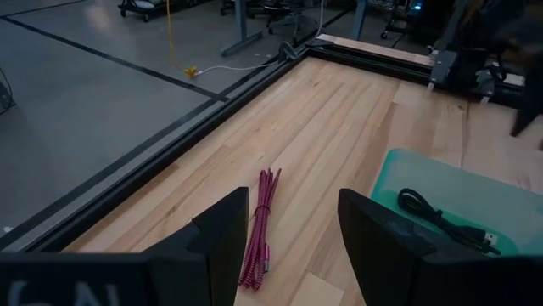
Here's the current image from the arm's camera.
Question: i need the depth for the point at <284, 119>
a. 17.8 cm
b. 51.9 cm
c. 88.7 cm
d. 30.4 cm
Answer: b.

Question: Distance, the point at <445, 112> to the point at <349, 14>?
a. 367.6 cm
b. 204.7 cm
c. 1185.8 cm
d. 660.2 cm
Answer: a.

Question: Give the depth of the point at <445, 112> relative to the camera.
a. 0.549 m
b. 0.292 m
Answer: a.

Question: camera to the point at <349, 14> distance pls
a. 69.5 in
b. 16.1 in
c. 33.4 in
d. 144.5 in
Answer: d.

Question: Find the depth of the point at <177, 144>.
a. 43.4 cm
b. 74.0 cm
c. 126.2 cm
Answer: a.

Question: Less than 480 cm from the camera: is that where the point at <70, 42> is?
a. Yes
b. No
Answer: a.

